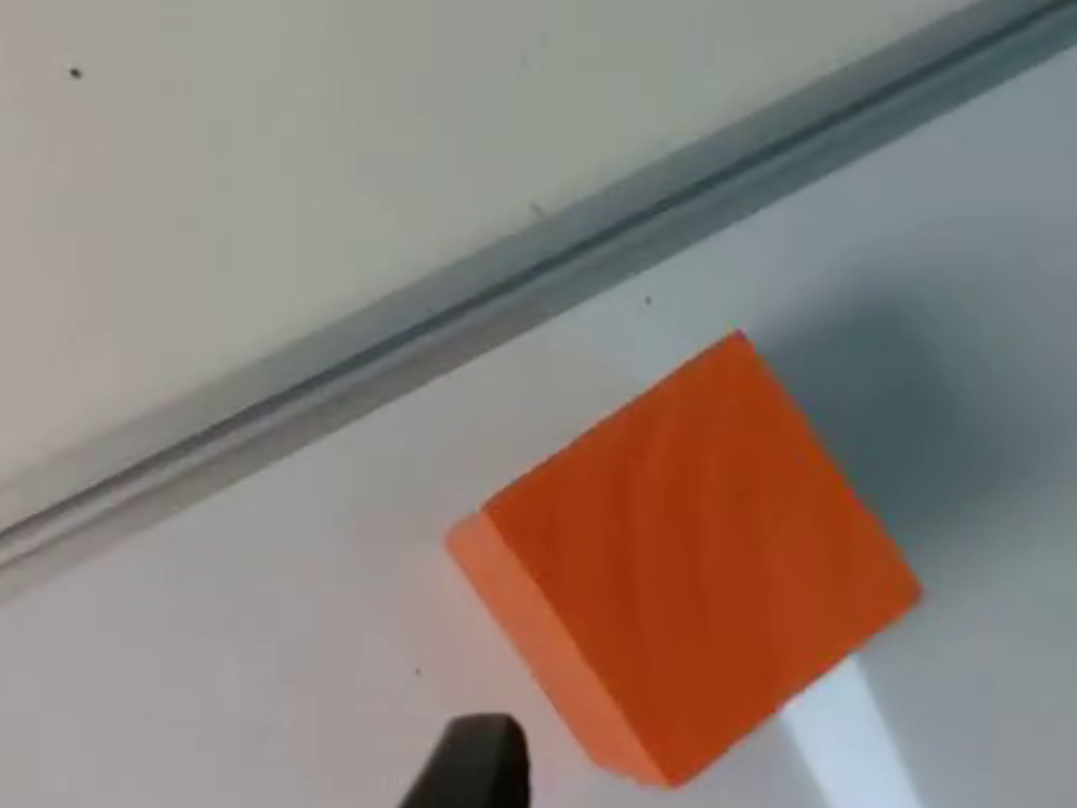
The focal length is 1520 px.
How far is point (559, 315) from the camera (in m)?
0.281
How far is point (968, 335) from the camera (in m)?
0.300
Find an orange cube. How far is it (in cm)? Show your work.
Pixel: (684, 562)
Edges: (587, 431), (782, 705)
Apparent size = sqrt((782 - 587)**2 + (705 - 431)**2) = 336 px
True size ~ 4.9 cm
Depth = focal length * true size / apparent size = 1520 * 4.9 / 336 = 22.2 cm
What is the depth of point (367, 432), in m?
0.269
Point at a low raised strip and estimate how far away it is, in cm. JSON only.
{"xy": [544, 265], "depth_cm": 28.3}
